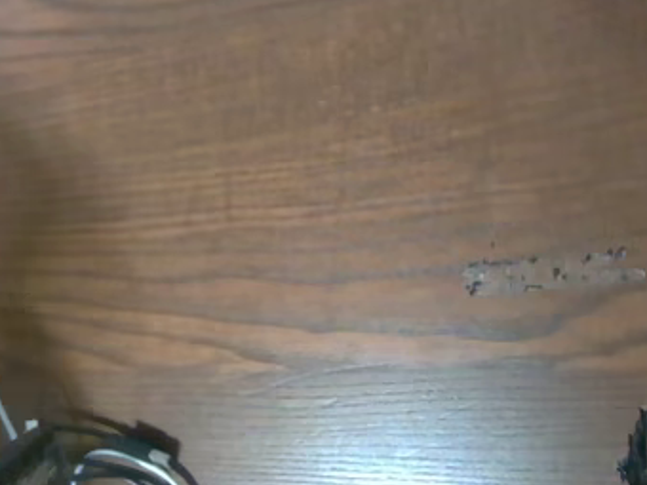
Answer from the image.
The camera is separated from pixel (176, 130) by 361 mm.
How much farther pixel (404, 78) is than pixel (58, 461) from the camera: 226 mm.
The actual distance between pixel (541, 204) and pixel (305, 436) is close to 173 mm.
The camera is separated from pixel (305, 436) by 333 mm.
Measured in 3D, the distance from pixel (58, 461) to pixel (193, 242) is 272 mm.
As the crow flies, pixel (301, 394) to pixel (176, 130) is 167 mm.
The z-distance from the camera to pixel (193, 242) is 357 mm.
